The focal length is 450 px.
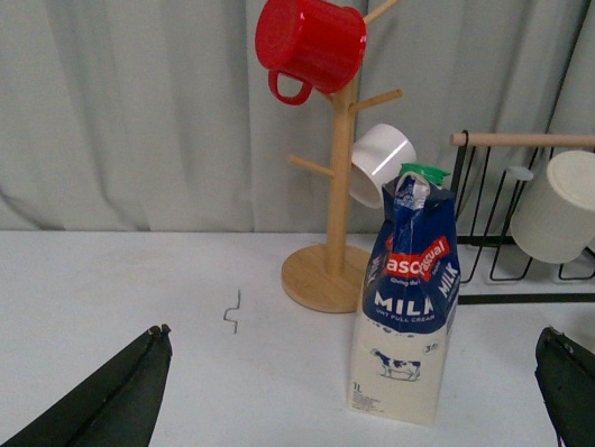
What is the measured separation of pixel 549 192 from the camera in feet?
1.395

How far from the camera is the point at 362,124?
0.516m

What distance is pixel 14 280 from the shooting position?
532 millimetres

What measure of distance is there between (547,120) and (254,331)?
42.4 cm

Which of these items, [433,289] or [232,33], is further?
[232,33]

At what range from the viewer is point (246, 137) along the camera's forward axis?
539mm

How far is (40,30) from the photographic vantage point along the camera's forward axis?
456mm

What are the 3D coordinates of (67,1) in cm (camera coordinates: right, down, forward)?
(-23.0, -22.2, 45.5)

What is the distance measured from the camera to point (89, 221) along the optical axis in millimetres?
614

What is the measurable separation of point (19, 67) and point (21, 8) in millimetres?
61

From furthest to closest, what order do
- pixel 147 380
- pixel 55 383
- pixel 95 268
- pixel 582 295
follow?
pixel 95 268, pixel 582 295, pixel 55 383, pixel 147 380

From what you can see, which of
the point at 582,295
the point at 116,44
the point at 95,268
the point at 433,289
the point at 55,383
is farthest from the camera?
the point at 95,268

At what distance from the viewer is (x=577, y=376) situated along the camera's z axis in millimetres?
84

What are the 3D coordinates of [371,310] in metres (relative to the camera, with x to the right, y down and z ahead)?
(0.053, 0.063, 0.320)

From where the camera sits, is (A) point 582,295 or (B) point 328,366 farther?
(A) point 582,295

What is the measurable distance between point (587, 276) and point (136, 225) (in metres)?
0.587

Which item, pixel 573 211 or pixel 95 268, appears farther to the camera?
pixel 95 268

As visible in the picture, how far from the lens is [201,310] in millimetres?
490

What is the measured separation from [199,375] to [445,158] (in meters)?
0.380

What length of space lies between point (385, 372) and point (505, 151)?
0.317 m

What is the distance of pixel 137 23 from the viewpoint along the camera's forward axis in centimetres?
45.6

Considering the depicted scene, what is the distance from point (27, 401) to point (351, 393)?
0.283 m

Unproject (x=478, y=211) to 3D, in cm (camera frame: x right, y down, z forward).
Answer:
(23.6, -1.5, 57.9)
